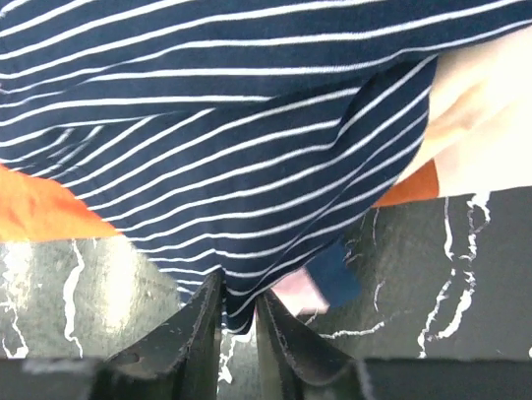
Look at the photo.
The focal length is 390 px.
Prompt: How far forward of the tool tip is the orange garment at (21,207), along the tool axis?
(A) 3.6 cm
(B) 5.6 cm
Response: B

